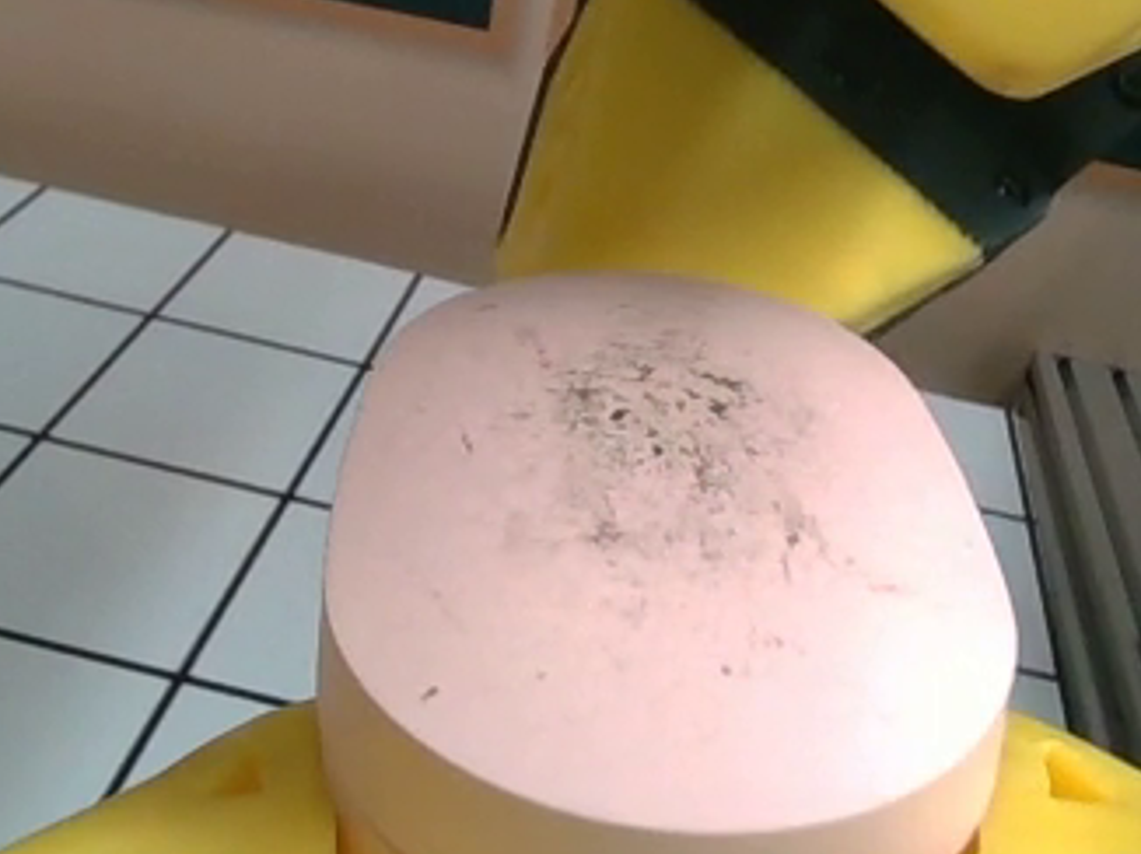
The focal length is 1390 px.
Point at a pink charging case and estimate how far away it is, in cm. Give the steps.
Location: (666, 621)
Endpoints: (319, 668), (1004, 712)
Span in the image = sqrt((1004 - 319)^2 + (712 - 668)^2) = 686 px
Physical span ≈ 3.5 cm
Distance = focal length * physical span / span in the image = 1390 * 3.5 / 686 = 7.1 cm
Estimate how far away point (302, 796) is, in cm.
7.4
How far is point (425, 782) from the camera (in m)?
0.065
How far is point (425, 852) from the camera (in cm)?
6.7
